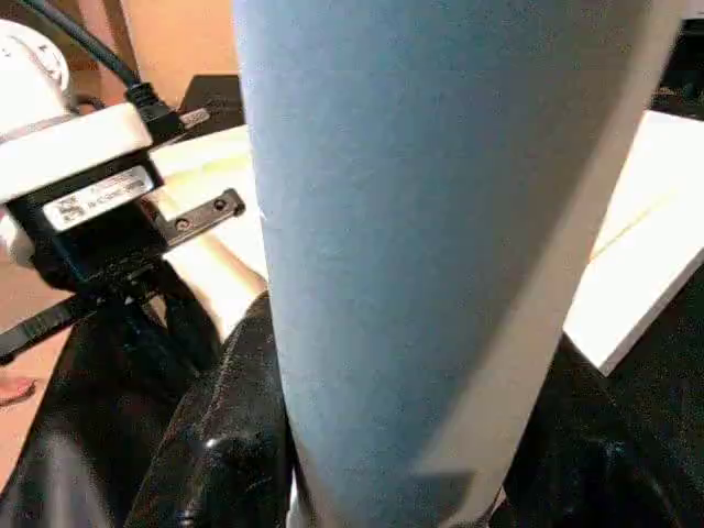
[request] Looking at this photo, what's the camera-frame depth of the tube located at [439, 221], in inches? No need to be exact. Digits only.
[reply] 2
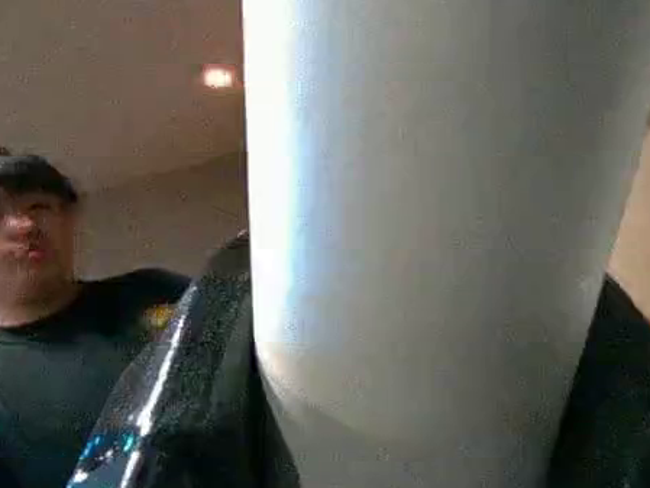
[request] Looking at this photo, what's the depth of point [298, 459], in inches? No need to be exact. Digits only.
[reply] 3
